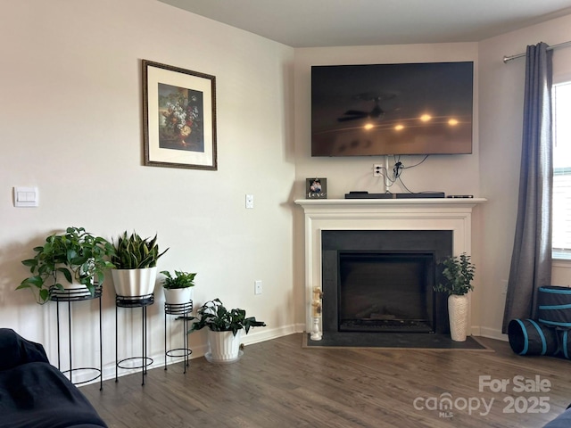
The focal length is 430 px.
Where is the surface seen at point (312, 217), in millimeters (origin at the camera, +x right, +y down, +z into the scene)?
(239, 27, 3812)

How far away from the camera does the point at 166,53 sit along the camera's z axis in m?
3.10

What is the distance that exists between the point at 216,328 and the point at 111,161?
1.35 meters

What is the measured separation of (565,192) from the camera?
132 inches

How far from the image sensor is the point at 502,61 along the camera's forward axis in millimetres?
3648

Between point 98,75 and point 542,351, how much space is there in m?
3.58

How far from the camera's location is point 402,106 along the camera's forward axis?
369cm

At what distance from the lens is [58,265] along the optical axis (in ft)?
8.51

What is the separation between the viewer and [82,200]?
2719 millimetres

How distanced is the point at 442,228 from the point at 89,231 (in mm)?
2766

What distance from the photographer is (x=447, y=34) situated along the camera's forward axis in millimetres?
3631

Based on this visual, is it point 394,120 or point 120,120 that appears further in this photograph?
point 394,120

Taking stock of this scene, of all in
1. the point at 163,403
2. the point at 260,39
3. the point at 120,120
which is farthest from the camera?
the point at 260,39

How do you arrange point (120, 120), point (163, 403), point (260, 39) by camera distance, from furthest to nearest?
point (260, 39)
point (120, 120)
point (163, 403)

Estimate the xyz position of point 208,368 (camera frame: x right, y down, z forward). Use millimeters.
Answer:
(-528, 1060, 2971)

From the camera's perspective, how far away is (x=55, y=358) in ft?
8.55

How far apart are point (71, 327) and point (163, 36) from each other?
6.75ft

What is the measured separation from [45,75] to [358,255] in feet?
8.93

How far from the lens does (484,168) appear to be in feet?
12.3

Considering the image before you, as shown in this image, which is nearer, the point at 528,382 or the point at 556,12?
the point at 528,382

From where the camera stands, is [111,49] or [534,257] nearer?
[111,49]

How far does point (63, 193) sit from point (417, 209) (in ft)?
8.87

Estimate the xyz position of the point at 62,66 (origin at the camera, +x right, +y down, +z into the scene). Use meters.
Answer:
(-1.36, -0.90, 2.63)
